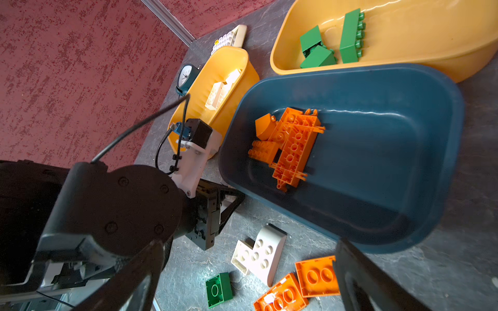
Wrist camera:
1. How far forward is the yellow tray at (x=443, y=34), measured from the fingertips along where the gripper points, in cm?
17.9 cm
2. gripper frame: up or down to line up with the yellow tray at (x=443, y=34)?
Up
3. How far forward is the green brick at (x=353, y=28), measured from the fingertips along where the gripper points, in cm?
22.9 cm
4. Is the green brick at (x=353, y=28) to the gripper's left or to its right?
Right
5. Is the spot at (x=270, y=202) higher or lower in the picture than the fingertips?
Higher
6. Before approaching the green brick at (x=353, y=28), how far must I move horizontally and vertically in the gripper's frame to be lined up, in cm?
14.9 cm to the right, 12.4 cm up
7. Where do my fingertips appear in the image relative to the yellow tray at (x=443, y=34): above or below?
Below
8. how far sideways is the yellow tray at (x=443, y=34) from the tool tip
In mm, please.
230 mm to the right
